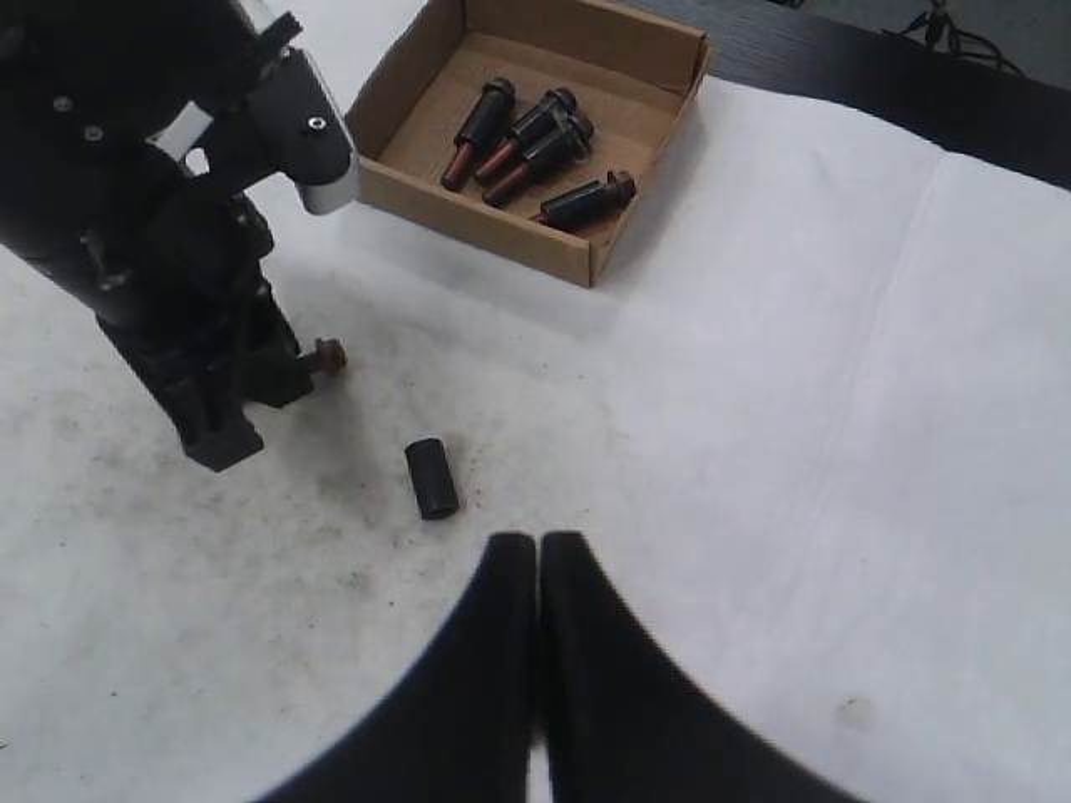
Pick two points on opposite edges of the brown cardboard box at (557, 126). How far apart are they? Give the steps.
Actual size: about 16.0 cm
Opposite edges: (385, 58), (654, 165)
Size in the image = sqrt((654 - 385)^2 + (165 - 58)^2) = 289 px
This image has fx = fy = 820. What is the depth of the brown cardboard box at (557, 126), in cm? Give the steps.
Depth = focal length * actual size / size in the image = 820 * 16.0 / 289 = 45.4 cm
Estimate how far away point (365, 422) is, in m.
0.398
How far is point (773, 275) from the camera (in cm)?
42.3
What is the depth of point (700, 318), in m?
0.414
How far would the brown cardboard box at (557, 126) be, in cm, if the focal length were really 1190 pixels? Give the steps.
Depth = focal length * actual size / size in the image = 1190 * 16.0 / 289 = 65.9 cm
